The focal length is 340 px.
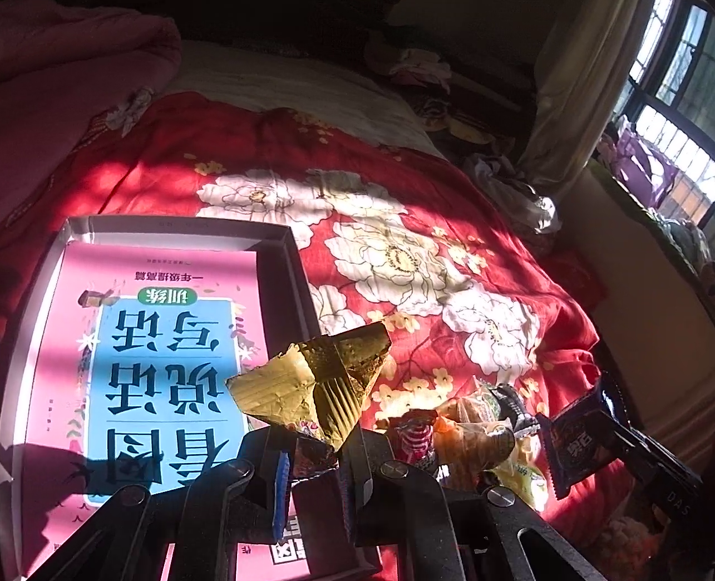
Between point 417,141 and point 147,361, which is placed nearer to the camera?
point 147,361

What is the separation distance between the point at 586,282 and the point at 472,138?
2.925 feet

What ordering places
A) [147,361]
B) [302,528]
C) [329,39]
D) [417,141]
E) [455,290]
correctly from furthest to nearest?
[329,39], [417,141], [455,290], [147,361], [302,528]

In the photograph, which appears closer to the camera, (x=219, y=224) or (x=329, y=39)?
(x=219, y=224)

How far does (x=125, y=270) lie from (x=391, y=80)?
1.61 metres

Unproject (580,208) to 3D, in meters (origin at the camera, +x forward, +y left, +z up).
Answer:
(1.479, -1.165, 0.438)

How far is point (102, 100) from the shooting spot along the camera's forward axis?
1.270 feet

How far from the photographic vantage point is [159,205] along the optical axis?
1.040 feet

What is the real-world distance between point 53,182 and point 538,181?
1874 millimetres

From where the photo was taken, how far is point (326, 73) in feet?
4.07

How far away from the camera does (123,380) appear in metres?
0.19

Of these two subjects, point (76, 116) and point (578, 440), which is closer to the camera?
point (578, 440)

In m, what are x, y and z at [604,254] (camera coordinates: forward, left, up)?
(1.388, -1.239, 0.199)

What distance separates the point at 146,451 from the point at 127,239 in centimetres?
19.4

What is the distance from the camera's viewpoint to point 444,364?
306mm

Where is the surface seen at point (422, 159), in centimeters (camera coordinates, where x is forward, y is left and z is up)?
(68.6, -14.1, 27.7)

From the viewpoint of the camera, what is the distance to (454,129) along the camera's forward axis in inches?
60.22

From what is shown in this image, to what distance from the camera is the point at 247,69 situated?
3.083 feet

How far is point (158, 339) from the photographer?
22.5 centimetres

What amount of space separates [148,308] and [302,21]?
1.93m

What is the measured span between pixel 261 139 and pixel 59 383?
474 mm

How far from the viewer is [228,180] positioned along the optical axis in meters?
0.40

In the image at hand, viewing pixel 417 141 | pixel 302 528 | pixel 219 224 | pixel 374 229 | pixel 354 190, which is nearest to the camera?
pixel 302 528
